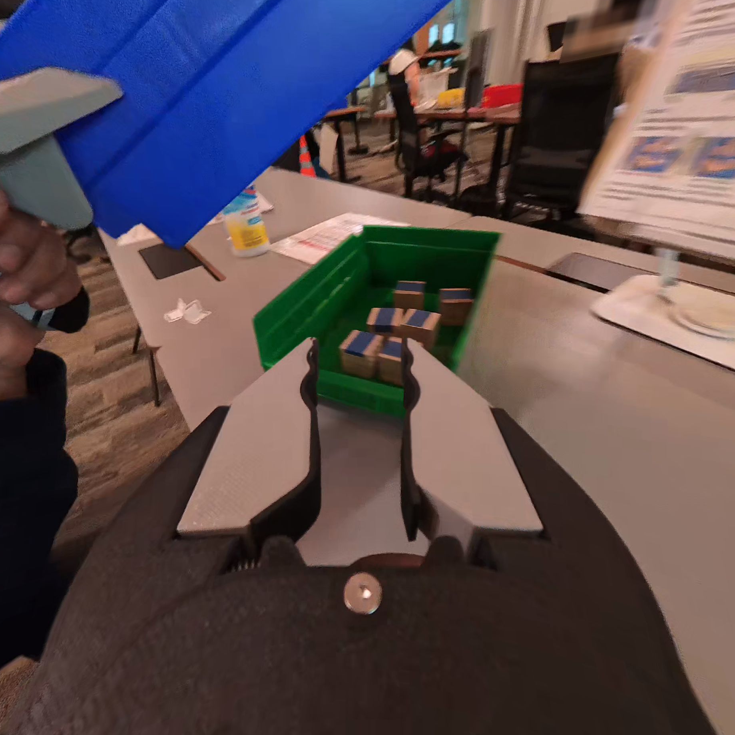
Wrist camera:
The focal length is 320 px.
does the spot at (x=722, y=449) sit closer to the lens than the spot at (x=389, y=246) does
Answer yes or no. Yes
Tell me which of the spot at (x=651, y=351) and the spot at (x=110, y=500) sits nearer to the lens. spot at (x=651, y=351)
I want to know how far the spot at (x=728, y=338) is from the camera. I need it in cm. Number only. 39.2
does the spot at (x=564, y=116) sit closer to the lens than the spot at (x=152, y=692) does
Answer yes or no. No
